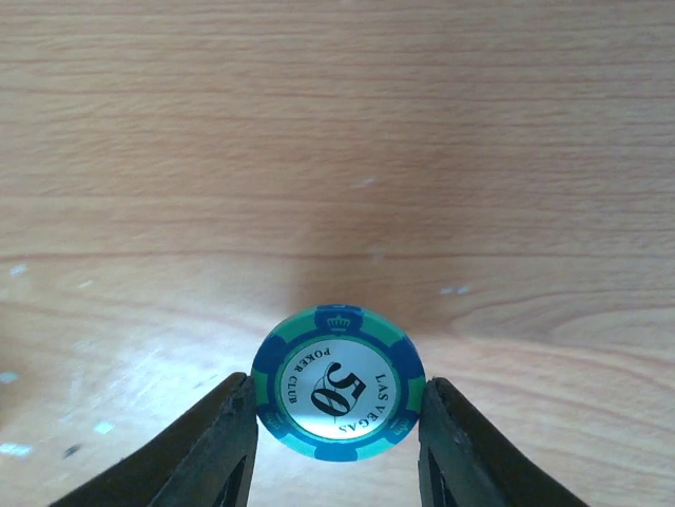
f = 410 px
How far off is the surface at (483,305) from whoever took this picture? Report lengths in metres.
0.112 m

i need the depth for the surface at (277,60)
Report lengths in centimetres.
10.3 cm

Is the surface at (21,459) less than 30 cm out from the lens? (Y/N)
Y

